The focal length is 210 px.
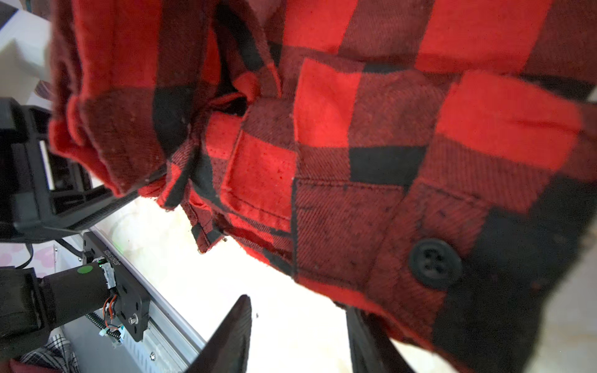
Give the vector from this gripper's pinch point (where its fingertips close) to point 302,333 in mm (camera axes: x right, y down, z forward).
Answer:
(5, 51, 60)

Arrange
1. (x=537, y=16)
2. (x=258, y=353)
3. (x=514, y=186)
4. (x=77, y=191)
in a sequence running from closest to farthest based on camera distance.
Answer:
(x=514, y=186), (x=537, y=16), (x=77, y=191), (x=258, y=353)

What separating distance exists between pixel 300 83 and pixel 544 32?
8.8 cm

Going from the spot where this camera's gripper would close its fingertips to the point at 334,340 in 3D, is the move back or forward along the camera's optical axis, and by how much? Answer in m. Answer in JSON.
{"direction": "forward", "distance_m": 0.047}

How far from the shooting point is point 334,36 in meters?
0.105

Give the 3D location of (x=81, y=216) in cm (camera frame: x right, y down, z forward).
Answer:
(-13.3, 1.8, 13.0)

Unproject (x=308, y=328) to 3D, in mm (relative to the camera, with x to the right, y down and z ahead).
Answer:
(9, 96, 151)

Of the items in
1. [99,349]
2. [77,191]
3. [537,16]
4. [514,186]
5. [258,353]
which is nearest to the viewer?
[514,186]

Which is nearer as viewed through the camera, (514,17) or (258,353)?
(514,17)

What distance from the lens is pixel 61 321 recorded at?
260mm

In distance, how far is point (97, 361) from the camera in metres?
0.383

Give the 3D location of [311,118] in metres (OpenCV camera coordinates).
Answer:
(0.006, -0.025, 0.082)

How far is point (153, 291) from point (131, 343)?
4.44 inches

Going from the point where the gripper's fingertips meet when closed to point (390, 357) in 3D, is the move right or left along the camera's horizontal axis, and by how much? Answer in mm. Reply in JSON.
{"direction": "right", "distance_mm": 28}

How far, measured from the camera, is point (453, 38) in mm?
86

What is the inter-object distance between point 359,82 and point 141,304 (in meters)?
0.334

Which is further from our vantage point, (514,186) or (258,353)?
(258,353)

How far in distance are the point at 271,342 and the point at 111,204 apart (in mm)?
155

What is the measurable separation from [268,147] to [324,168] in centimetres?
2.7

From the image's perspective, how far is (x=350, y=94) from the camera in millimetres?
78

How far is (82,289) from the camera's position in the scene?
10.83 inches

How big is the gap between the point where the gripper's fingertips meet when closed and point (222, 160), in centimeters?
7.0

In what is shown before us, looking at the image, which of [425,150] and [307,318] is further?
[307,318]

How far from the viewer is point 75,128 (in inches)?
2.84

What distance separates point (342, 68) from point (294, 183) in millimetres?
45

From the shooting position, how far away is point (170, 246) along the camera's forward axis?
23.7 cm

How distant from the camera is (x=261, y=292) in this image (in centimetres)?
17.2
